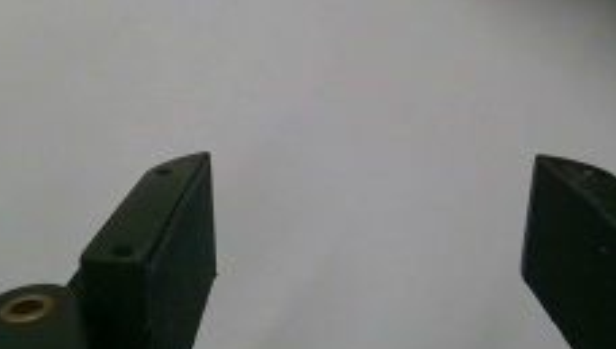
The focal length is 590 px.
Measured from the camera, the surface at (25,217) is 7.0 inches away.
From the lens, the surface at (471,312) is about 7.7 inches away.
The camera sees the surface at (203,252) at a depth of 3.8 inches.
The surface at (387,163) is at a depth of 8.6 inches.
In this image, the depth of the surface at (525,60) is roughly 10.3 inches.
